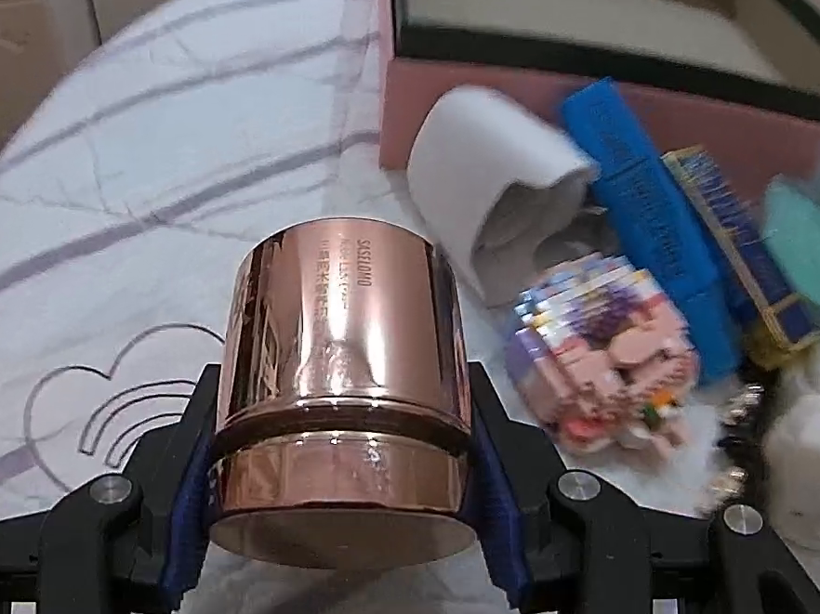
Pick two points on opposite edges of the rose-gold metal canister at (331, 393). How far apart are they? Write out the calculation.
Real size ~ 4.0 cm
Edges: (218, 393), (469, 393)
Size in pixels = 469 - 218 = 251 px
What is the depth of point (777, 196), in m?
0.164
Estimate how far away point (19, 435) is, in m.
0.132
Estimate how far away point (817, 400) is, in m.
0.105
